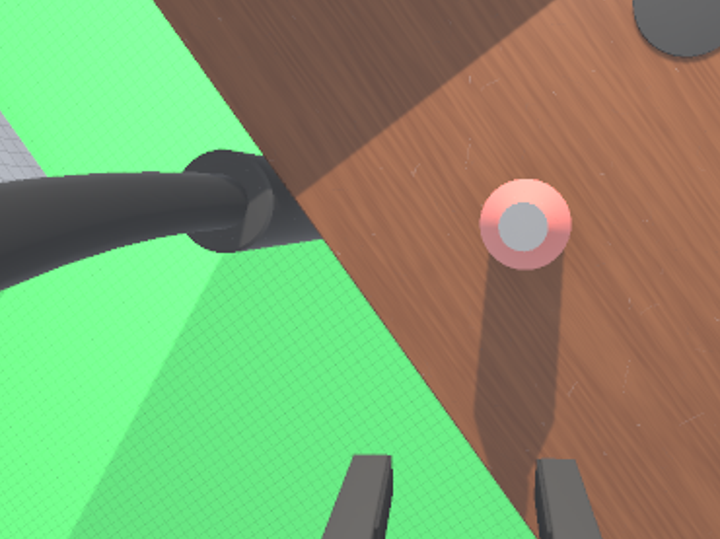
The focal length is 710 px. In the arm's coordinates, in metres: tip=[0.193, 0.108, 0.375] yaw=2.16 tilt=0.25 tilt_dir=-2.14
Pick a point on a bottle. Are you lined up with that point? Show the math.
Bottle: pixel (526, 224)
Where the gripper would land: (521, 278)
Error right in the picture ≈ 0.007 m
Error up in the picture ≈ 0.050 m
Picture right, in the arm's axes = (cos(yaw), sin(yaw)) = (cos(2.16), sin(2.16)) = (-0.556, 0.831)
Picture up, in the arm's axes = (-sin(yaw), cos(yaw)) = (-0.831, -0.556)
Move = error right × picture right + error up × picture up = 0.007 × (-0.556, 0.831) + 0.050 × (-0.831, -0.556) = (-0.045, -0.022) m
Target = tip + move = (0.193, 0.108) + (-0.045, -0.022) = (0.148, 0.086) m
Length of the move = √((-0.045)² + (-0.022)²) = 0.050 m
Lined up (within 0.02 m)? 0.050 ≥ 0.02, so no
